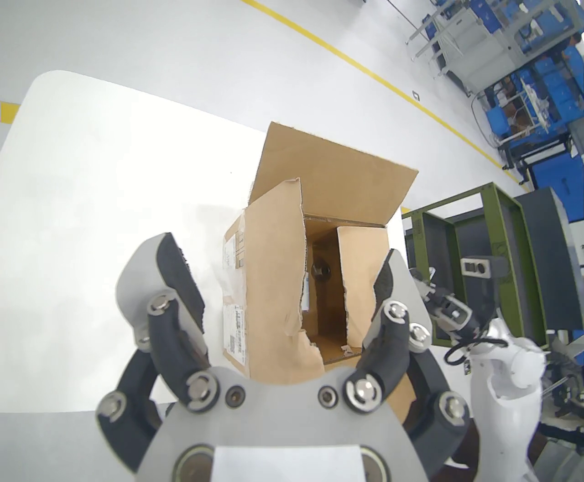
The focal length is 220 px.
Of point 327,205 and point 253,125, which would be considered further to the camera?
point 253,125

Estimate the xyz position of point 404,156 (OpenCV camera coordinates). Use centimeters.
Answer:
(114.4, -81.7, 201.5)

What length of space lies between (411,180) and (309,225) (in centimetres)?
20.9

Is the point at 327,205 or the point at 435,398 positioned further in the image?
the point at 327,205

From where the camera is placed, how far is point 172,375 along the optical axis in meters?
0.062

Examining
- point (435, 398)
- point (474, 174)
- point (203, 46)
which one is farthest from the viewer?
point (474, 174)

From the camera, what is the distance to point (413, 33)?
9.460 ft

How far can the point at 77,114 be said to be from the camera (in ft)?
1.234

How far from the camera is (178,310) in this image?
0.080 m

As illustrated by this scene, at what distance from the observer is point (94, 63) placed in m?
0.942

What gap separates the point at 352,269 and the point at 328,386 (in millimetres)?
333

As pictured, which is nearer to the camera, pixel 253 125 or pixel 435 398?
pixel 435 398

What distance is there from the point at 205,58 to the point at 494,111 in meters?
5.044

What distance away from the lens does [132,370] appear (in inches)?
2.97

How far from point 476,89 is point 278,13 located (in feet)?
12.784

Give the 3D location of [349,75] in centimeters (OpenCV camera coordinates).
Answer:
(59.3, -150.2, 189.3)

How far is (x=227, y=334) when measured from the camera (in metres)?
0.388

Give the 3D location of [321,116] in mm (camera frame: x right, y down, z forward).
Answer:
(289, -947, 1604)

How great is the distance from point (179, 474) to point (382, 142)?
227.3 cm

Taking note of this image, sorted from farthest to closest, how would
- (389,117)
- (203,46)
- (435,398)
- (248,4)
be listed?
(389,117) > (248,4) > (203,46) > (435,398)

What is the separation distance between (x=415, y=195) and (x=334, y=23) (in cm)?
186.1

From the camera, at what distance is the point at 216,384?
0.058 meters

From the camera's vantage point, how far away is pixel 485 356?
33.8cm
